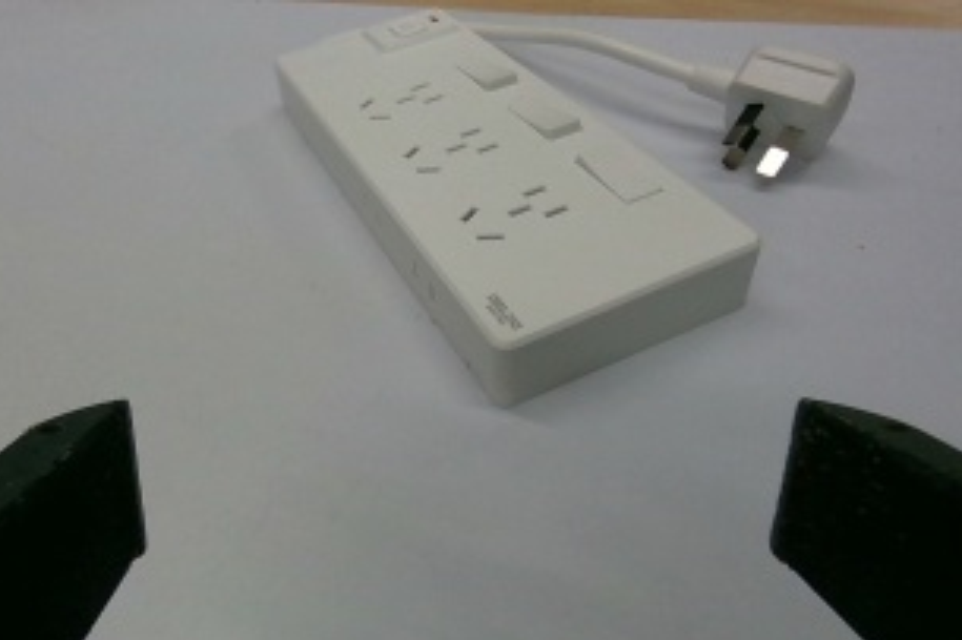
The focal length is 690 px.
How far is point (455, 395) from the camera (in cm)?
20.0
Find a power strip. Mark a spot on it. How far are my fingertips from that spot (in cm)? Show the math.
Where the fingertips would meet: at (447, 417), depth ≈ 11.2 cm
Power strip: at (515, 190), depth ≈ 22.0 cm
Forward = object depth - fingertip depth = 22.0 - 11.2 = 10.8 cm
Right of the fingertips ≈ 3.1 cm
Down from the fingertips ≈ -6.7 cm
Distance = √(forward² + right² + down²) = √(10.8² + 3.1² + (-6.7)²) = 13.1 cm
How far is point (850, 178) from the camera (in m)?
0.243
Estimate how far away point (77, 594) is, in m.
0.076
